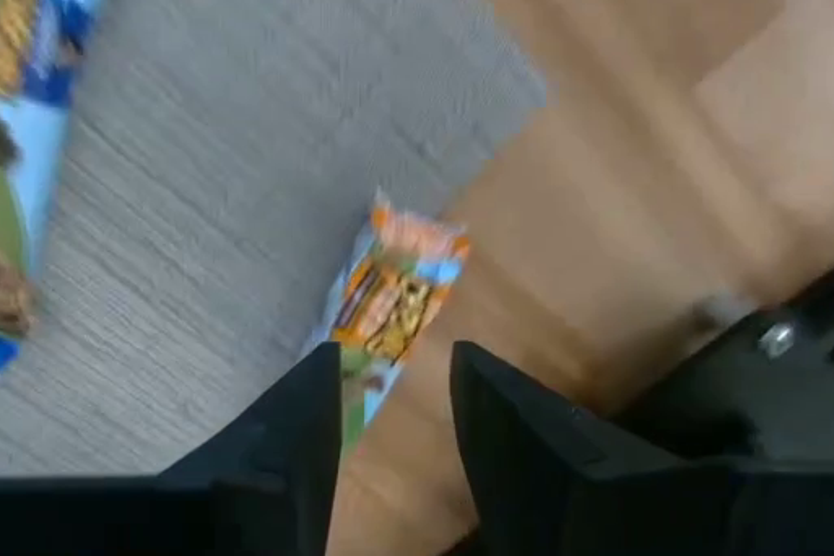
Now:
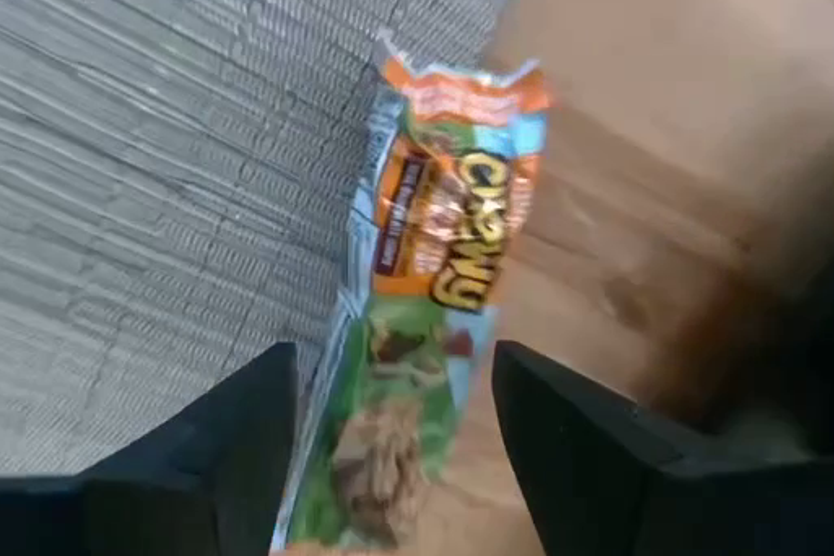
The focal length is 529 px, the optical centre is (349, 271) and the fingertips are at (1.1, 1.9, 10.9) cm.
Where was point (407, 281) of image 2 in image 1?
[351, 337]
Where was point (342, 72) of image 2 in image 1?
[350, 205]
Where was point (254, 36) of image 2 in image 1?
[305, 172]
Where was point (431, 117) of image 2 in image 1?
[392, 248]
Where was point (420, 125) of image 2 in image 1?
[382, 252]
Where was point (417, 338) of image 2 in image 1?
[349, 372]
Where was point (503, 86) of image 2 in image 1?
[443, 239]
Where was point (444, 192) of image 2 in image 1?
[385, 294]
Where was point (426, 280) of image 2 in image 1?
[363, 340]
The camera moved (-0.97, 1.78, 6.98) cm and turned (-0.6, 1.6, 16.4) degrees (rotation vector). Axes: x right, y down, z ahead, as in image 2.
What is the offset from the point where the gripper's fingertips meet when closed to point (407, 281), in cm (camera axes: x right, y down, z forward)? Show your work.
Same point in image 1: (351, 337)
Lens distortion: small
With the camera's turn undone = (351, 337) rotated by (0.6, -1.6, -16.4) degrees = (354, 330)
Disparity in x = 354 - 407 = -53 px
Pixels from centre = 354 - 349 = 5 px
Depth = (focal length * move right - pixels from centre * move ahead) / disparity = (529 * (-0.97) - 5 * 6.98) / (-53) = (-513.13 - 34.9) / (-53) = -548.03 / (-53) = 10.3 cm
Right of the camera = (x - centre x) * depth / focal length = (407 - 349) * 10.3 / 529 = 1.1 cm
Down from the camera = (y - centre y) * depth / focal length = (281 - 271) * 10.3 / 529 = 0.2 cm
Offset = (right, down, depth) - fingertips = (1.1, 0.2, 10.3) - (1.1, 1.9, 10.9) = (0.0, -1.7, -0.6) cm
Between the fingers? maybe
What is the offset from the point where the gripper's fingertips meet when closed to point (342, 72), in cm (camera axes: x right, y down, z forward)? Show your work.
Same point in image 1: (350, 205)
Lens distortion: small
With the camera's turn undone = (350, 205) rotated by (0.6, -1.6, -16.4) degrees = (316, 204)
Disparity in y = 204 - 72 = 132 px
Pixels from centre = 204 - 271 = -67 px
Depth = (focal length * move down - pixels from centre * move ahead) / disparity = (529 * 1.78 - (-67) * 6.98) / 132 = (941.62 - (-467.66)) / 132 = 1409.28 / 132 = 10.7 cm
Right of the camera = (x - centre x) * depth / focal length = (342 - 349) * 10.7 / 529 = -0.1 cm
Down from the camera = (y - centre y) * depth / focal length = (72 - 271) * 10.7 / 529 = -4.0 cm
Offset = (right, down, depth) - fingertips = (-0.1, -4.0, 10.7) - (1.1, 1.9, 10.9) = (-1.2, -5.9, -0.2) cm
Between the fingers? no
